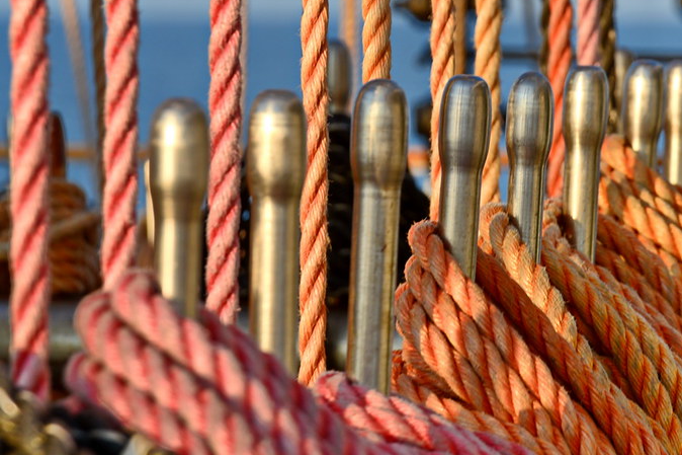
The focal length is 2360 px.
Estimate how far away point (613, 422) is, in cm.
159.1
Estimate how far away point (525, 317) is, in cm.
159.5
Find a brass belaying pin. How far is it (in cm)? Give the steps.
Pixel: (374, 229)
Edges: (364, 384), (384, 79)
Apparent size = √((384 - 364)² + (384 - 79)²) = 306 px
True size ≈ 19.0 cm
Distance = focal length · true size / apparent size = 2360 · 19.0 / 306 = 146.5 cm
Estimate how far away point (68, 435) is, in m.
1.243
